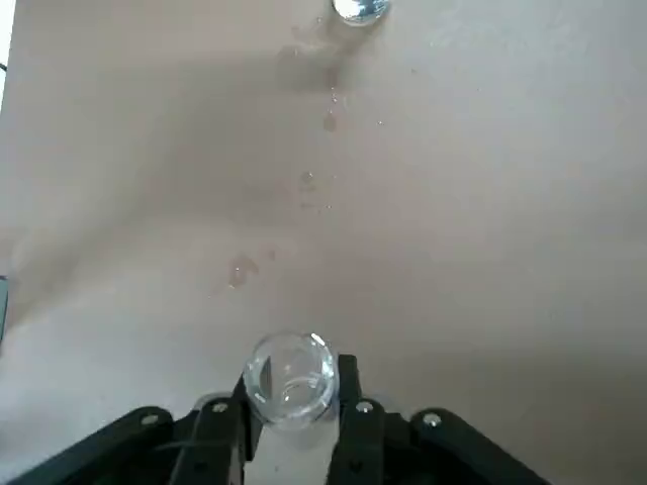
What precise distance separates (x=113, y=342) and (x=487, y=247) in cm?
34.5

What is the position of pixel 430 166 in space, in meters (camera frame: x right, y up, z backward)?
(0.090, 0.070, -0.337)

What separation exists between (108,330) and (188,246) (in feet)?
0.364

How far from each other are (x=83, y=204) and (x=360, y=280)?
0.288 meters

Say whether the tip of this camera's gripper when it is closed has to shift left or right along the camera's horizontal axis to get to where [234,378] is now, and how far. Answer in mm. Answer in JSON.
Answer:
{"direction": "left", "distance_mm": 71}

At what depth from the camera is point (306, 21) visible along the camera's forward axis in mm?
377

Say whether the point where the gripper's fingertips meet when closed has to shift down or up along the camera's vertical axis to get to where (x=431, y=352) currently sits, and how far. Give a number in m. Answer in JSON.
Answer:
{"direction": "down", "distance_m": 0.033}

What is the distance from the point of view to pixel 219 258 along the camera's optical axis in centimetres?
35.8

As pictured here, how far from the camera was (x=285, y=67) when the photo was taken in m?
0.374

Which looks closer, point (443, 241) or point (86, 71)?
point (443, 241)

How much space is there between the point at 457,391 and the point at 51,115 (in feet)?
1.584

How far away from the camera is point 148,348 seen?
0.358 m

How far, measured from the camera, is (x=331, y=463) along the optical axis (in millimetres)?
79

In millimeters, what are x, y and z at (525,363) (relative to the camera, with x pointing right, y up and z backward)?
(155, -90, -303)

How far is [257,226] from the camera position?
35.6cm

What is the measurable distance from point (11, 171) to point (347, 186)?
1.178ft

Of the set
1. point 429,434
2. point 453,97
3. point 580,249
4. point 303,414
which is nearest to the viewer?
point 429,434

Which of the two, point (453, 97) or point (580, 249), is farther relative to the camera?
point (453, 97)

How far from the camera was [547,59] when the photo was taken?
33.2 centimetres

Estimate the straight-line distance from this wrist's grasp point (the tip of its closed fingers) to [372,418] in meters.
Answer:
0.058

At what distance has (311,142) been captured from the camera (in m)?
0.358

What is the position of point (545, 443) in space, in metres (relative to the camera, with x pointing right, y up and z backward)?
(0.166, -0.147, -0.293)

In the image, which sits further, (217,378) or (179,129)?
(179,129)

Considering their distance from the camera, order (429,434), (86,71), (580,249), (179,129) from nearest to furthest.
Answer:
(429,434) < (580,249) < (179,129) < (86,71)

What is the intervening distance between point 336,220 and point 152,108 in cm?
22.4

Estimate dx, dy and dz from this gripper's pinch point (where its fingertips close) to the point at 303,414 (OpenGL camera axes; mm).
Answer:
(1, -2, 33)

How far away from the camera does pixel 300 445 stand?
323 millimetres
